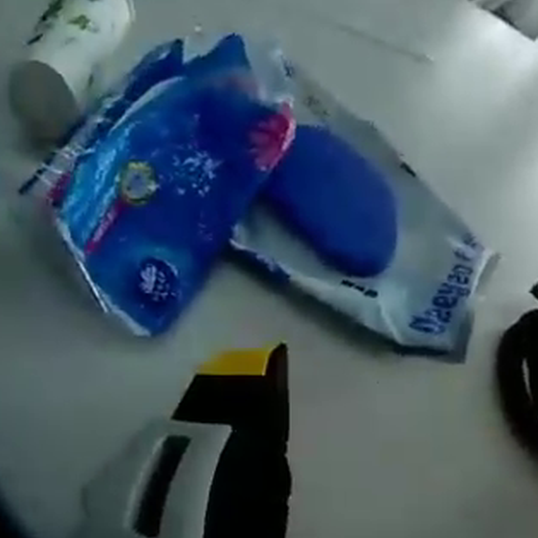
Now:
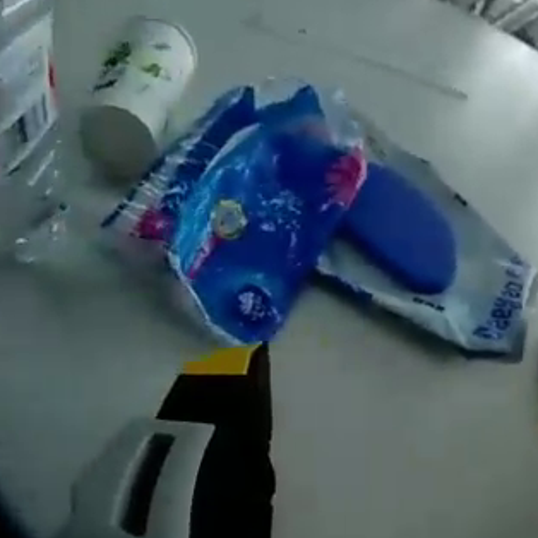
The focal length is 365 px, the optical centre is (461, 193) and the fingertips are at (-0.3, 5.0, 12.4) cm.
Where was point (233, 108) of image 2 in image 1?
[159, 62]
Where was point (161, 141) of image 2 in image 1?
[84, 99]
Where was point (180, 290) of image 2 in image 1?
[73, 263]
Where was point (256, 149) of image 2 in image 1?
[174, 105]
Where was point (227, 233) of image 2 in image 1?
[133, 199]
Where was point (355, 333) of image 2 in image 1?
[271, 319]
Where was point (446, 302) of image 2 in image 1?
[380, 286]
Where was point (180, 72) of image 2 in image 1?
[112, 26]
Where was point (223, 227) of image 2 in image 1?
[130, 191]
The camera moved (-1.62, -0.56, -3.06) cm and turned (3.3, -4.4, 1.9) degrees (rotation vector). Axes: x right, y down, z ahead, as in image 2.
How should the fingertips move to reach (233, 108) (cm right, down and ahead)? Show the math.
In image 1: (159, 62)
Lens distortion: too large to triangulate
Depth by eye ≈ 18.1 cm
Right of the camera ≈ -13.5 cm
Down from the camera ≈ -5.0 cm
Offset = (right, down, depth) - fingertips = (-13.5, -5.0, 18.1) - (-0.3, 5.0, 12.4) = (-13.2, -10.0, 5.7) cm
Between the fingers? no
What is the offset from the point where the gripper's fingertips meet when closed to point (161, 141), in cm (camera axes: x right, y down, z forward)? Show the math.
In image 1: (84, 99)
Lens distortion: too large to triangulate
Depth by eye ≈ 14.6 cm
Right of the camera ≈ -16.2 cm
Down from the camera ≈ -2.8 cm
Offset = (right, down, depth) - fingertips = (-16.2, -2.8, 14.6) - (-0.3, 5.0, 12.4) = (-15.9, -7.8, 2.2) cm
Between the fingers? no
